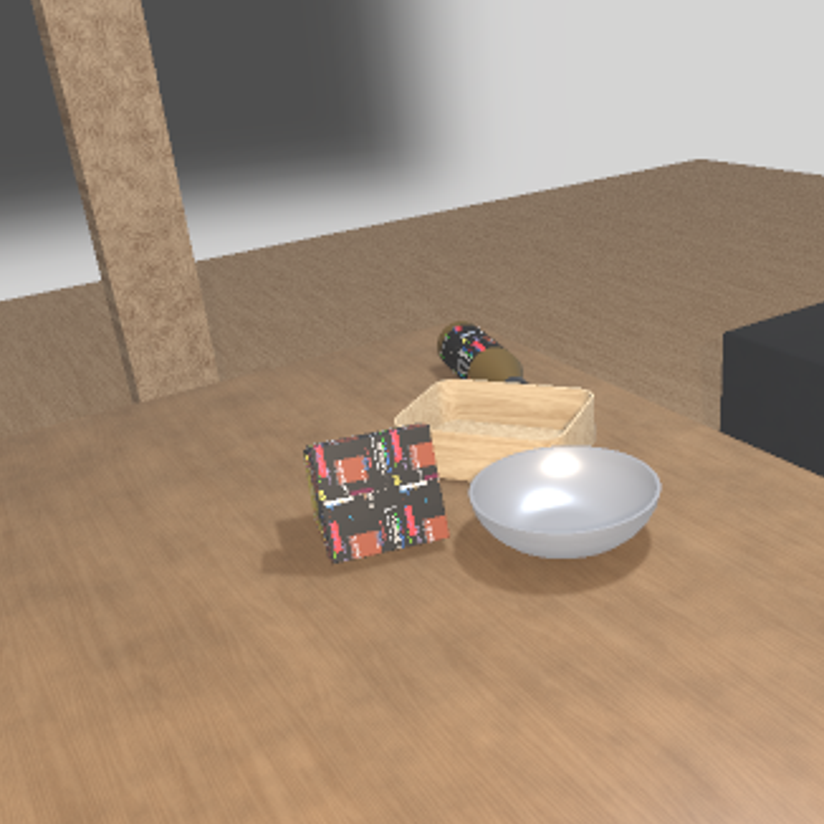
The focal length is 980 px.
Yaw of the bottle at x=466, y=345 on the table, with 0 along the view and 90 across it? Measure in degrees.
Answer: 14
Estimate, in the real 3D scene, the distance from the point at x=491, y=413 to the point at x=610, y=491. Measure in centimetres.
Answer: 20.6
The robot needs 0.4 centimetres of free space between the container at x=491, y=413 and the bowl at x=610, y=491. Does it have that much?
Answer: Yes.
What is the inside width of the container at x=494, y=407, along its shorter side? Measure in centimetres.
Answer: 11.5
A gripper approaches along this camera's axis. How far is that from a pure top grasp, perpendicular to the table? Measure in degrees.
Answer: 68
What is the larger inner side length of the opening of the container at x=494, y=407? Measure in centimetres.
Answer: 15.6
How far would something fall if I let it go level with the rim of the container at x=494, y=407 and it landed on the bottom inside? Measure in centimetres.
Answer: 4.3
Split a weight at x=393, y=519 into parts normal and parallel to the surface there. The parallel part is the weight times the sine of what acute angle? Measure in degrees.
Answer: 71
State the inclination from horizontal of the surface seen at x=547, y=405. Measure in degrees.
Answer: 90
